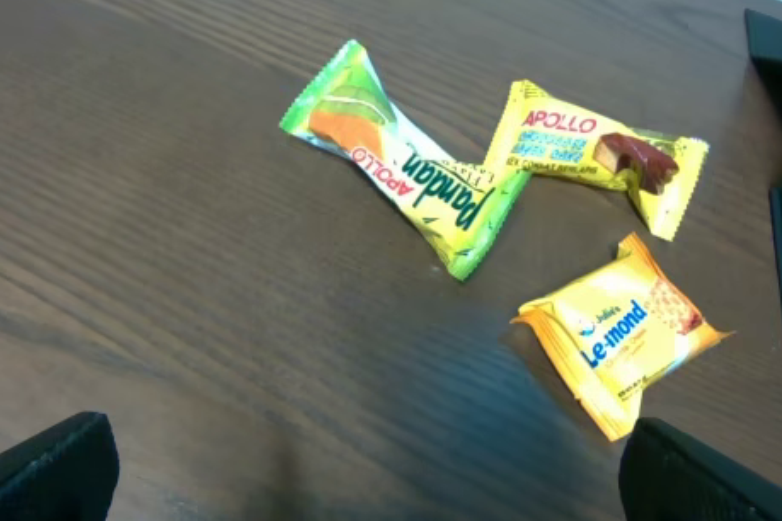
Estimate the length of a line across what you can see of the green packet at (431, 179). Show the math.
Real size: about 11.8 cm
Endpoints: (308, 85), (498, 230)
Apparent size = sqrt((498 - 308)^2 + (230 - 85)^2) = 239 px
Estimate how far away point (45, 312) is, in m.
0.212
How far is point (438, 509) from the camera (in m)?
0.192
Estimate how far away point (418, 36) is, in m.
0.363
